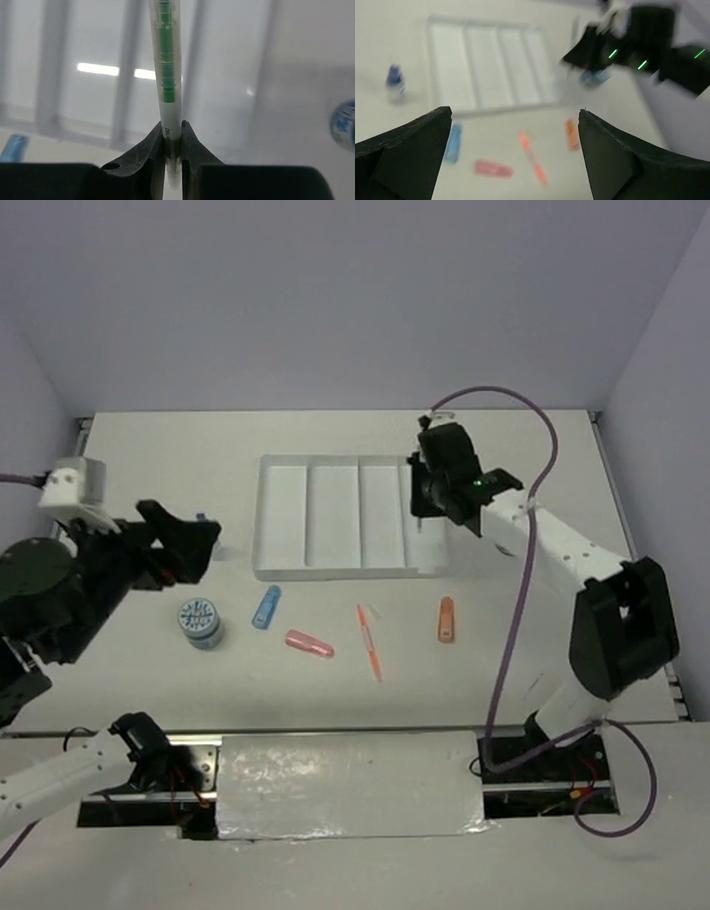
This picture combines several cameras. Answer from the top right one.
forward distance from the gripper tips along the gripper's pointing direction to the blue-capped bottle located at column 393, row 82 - 7.6 inches
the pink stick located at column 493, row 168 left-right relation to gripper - Left
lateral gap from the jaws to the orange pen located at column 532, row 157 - Right 1.0 inches
